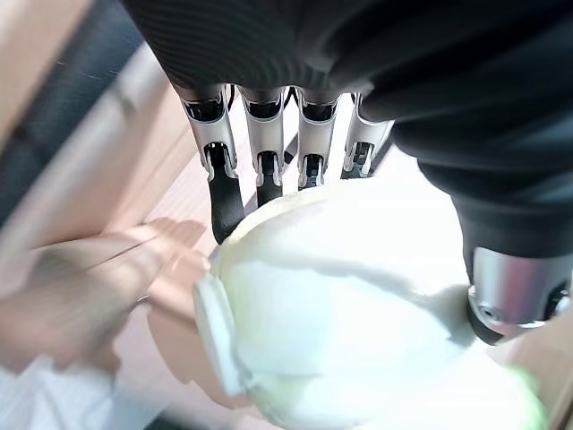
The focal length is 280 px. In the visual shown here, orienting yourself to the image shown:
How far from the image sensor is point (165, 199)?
21.0 cm

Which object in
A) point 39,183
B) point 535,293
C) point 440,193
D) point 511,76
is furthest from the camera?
point 39,183

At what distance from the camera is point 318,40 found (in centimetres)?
5.1

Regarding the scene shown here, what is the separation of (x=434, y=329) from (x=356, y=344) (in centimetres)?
2.2

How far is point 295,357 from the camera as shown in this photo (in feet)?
0.256

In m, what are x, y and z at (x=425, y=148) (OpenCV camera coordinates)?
(0.025, -0.015, 0.052)

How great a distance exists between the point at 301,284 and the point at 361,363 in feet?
0.088

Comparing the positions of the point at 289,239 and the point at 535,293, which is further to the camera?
the point at 289,239

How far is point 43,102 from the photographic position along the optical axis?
4.18 inches

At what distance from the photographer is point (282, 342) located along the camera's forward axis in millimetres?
79

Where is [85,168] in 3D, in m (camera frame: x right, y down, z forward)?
(-0.089, -0.027, 0.122)

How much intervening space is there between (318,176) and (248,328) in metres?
0.095

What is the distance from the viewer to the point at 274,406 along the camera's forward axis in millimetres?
78

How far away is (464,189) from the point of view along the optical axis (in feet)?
0.175

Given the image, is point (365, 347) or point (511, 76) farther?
point (365, 347)

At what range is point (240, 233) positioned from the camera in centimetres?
10.0

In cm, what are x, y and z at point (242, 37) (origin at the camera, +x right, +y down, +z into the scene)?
(-1.0, -4.0, 5.8)

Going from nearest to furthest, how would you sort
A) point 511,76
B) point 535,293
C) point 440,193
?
point 511,76 < point 535,293 < point 440,193

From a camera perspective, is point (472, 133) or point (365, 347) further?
point (365, 347)

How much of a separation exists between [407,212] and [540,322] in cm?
4.1

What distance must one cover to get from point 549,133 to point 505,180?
0.010 meters

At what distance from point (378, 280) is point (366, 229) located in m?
0.016

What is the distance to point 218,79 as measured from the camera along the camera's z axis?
79 millimetres
